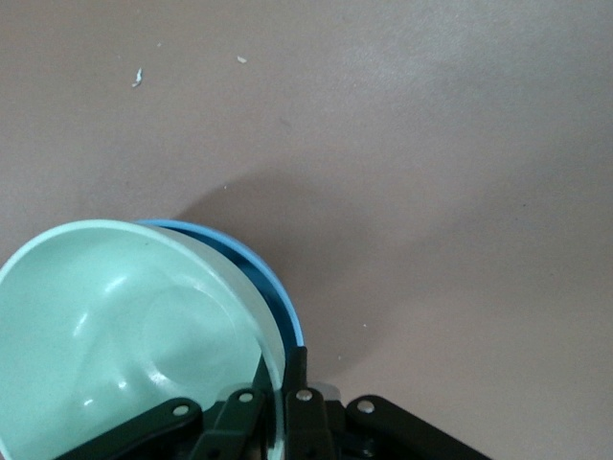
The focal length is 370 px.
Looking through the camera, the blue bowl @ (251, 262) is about 20.1 cm away.
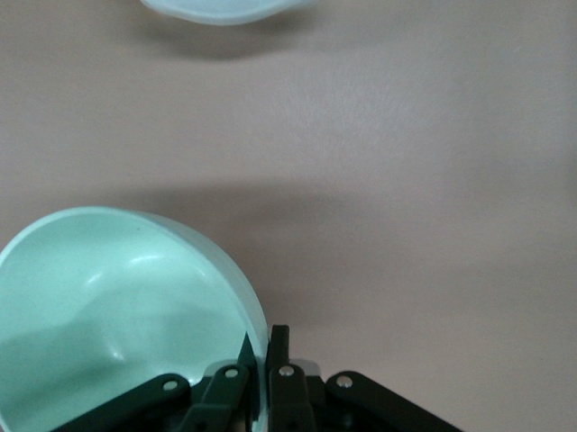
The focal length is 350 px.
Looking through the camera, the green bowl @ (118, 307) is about 19.4 cm away.
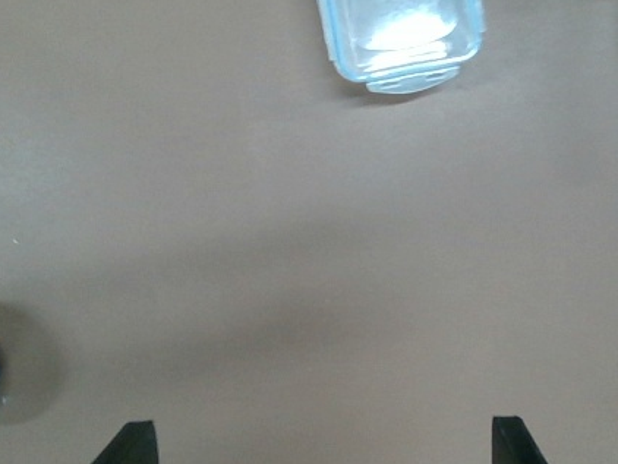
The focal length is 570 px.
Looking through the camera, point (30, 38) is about 59.5 cm away.
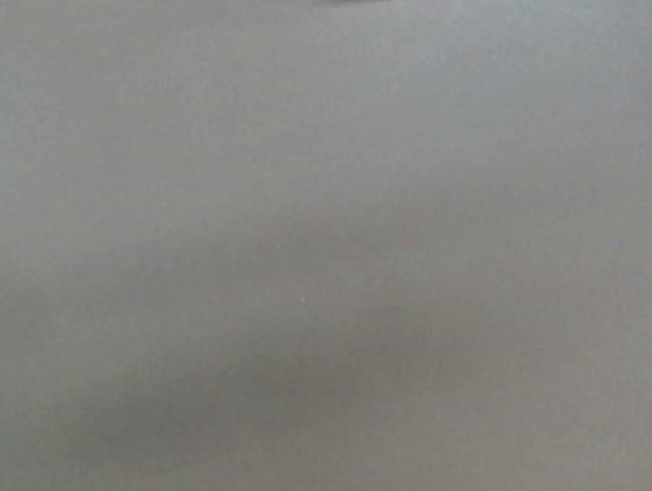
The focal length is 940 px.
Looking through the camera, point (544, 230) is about 61.8 cm away.
